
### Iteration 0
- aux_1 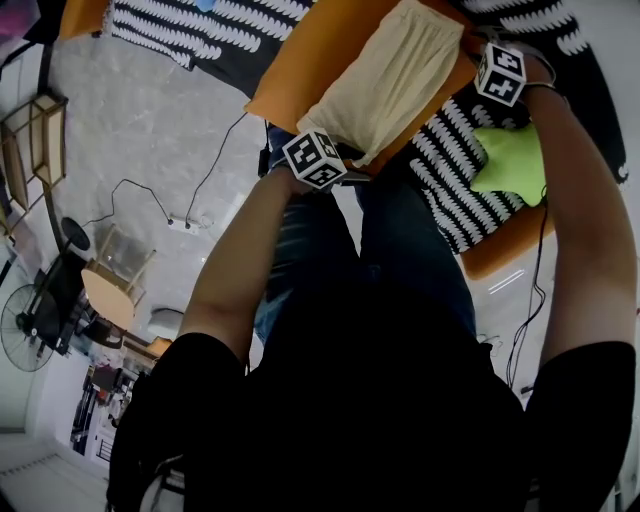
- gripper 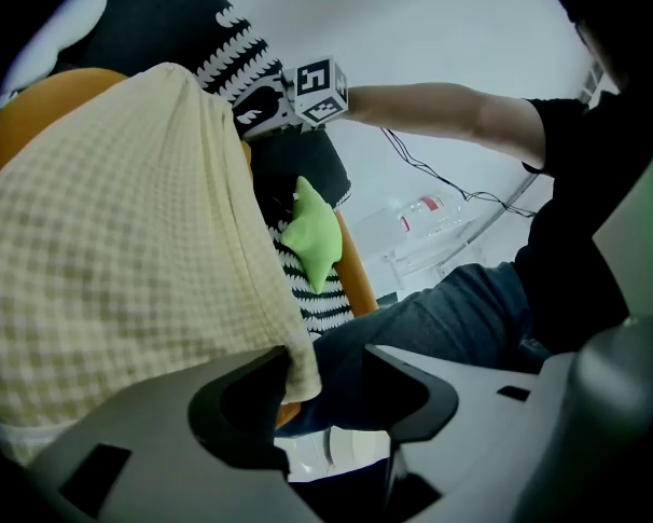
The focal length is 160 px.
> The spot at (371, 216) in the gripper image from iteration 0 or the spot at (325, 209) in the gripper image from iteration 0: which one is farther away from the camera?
spot at (371, 216) in the gripper image from iteration 0

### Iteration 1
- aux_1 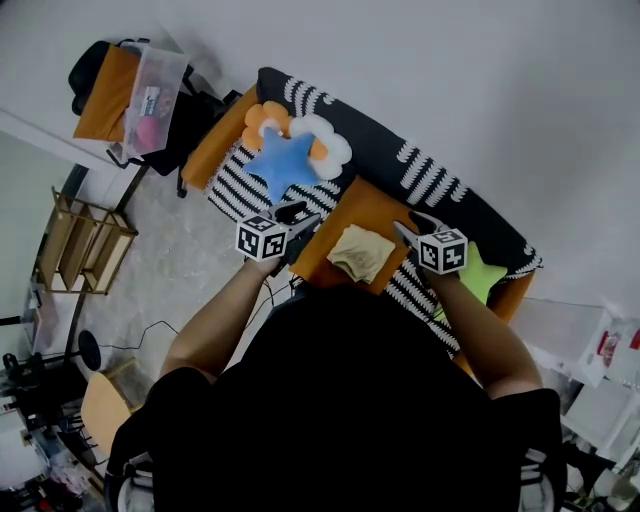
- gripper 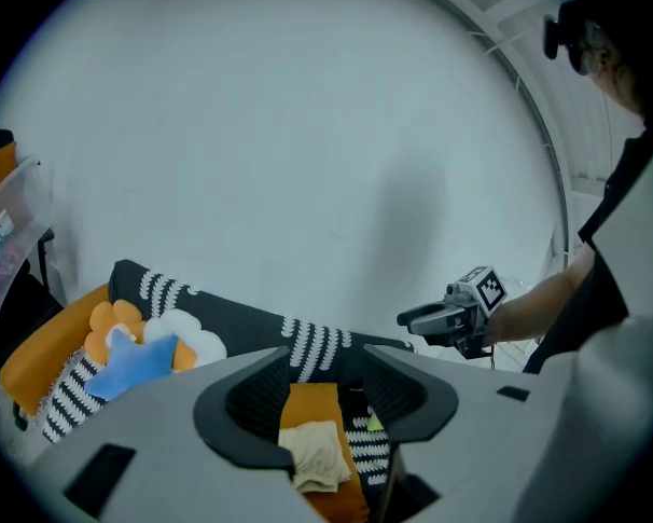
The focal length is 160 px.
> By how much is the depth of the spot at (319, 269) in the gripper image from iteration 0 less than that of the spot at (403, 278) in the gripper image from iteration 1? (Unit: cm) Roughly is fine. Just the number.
18
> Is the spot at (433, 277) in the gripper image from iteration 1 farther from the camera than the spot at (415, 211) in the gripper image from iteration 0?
no
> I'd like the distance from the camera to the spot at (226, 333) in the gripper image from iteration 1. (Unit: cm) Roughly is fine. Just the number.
53
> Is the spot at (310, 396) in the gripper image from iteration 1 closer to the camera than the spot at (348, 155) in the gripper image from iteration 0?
yes
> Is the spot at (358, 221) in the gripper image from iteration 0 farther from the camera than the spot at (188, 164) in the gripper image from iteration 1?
yes
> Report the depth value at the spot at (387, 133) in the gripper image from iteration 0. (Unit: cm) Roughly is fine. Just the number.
53
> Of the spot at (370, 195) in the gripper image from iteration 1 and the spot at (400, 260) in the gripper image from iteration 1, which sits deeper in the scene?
spot at (400, 260) in the gripper image from iteration 1
